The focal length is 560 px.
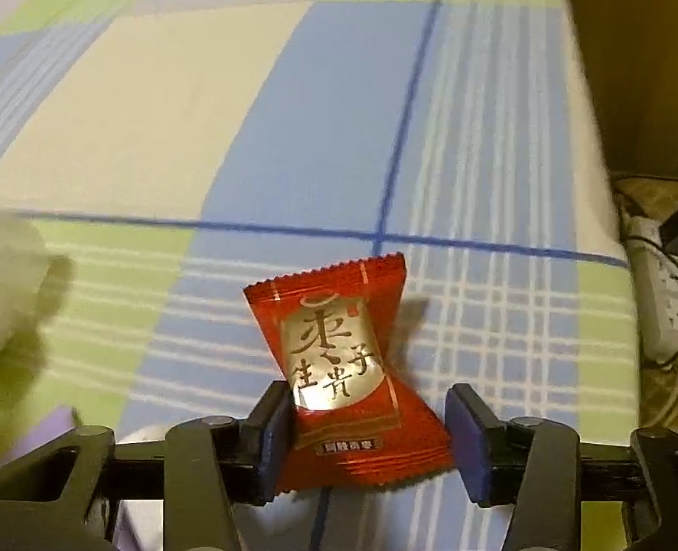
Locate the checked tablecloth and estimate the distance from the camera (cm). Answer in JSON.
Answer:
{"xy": [235, 112], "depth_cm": 26.3}

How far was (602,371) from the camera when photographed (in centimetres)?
16.8

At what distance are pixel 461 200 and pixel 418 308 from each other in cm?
5.0

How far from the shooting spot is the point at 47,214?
244mm

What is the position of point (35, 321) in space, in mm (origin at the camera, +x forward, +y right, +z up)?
(211, -124, -19)

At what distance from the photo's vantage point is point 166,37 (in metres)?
0.32

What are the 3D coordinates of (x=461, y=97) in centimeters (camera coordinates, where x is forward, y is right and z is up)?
(24.7, 5.5, 8.1)

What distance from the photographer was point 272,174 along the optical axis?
236mm

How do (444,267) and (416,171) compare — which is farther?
(416,171)

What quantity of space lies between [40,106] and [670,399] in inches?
21.25

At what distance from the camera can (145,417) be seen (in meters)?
0.18

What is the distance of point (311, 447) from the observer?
0.13 meters

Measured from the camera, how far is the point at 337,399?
13.5 centimetres

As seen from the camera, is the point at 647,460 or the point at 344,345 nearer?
the point at 647,460

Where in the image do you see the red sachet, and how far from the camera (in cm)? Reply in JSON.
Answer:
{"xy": [349, 373], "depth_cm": 13.7}

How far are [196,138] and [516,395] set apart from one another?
18.1 centimetres

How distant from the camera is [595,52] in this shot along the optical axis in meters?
0.58

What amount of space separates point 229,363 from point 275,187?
0.08m
